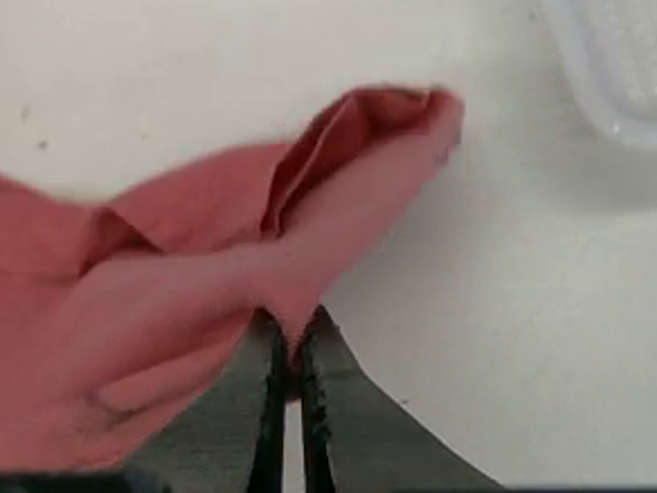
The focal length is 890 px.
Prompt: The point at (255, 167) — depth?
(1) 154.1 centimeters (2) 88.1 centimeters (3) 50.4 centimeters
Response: (3)

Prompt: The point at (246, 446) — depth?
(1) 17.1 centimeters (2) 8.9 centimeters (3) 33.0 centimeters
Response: (2)

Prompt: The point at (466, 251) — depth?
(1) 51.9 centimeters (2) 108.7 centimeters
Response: (1)

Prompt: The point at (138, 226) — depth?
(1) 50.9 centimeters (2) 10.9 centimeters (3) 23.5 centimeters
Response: (1)

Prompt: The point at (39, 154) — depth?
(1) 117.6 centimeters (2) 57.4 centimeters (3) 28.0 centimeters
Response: (2)

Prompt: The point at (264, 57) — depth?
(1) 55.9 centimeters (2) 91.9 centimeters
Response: (1)

